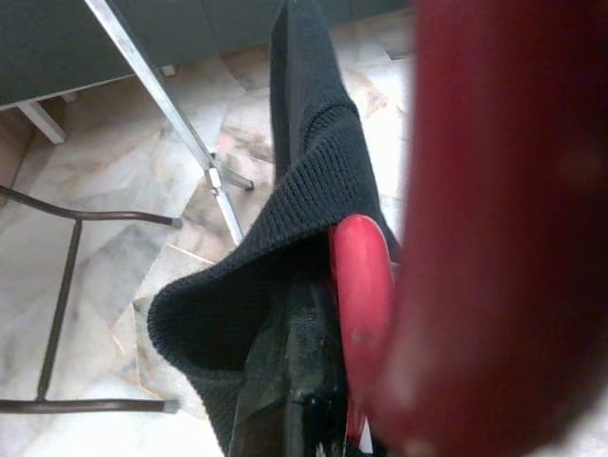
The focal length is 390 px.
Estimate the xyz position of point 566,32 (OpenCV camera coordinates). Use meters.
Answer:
(0.044, -0.033, 0.064)

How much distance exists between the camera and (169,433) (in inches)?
29.47

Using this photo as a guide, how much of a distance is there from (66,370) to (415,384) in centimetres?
97.1

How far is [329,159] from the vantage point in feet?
0.287

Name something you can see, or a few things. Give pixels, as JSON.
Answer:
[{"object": "red hanger", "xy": [361, 285]}]

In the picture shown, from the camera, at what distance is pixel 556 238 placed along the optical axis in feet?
0.224

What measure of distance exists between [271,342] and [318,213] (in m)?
0.026

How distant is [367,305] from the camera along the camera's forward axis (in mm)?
74

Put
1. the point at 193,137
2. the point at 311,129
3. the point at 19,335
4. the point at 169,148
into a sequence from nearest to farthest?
the point at 311,129 → the point at 193,137 → the point at 19,335 → the point at 169,148

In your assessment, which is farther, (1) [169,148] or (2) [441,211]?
(1) [169,148]

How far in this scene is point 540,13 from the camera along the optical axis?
6.5 centimetres

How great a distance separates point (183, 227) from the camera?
1014 millimetres

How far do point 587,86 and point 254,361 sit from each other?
0.074 metres

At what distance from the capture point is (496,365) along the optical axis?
7.1 cm

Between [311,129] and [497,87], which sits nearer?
[497,87]

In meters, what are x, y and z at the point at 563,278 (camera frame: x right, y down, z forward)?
(0.047, 0.009, 0.069)

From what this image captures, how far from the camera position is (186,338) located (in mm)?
79
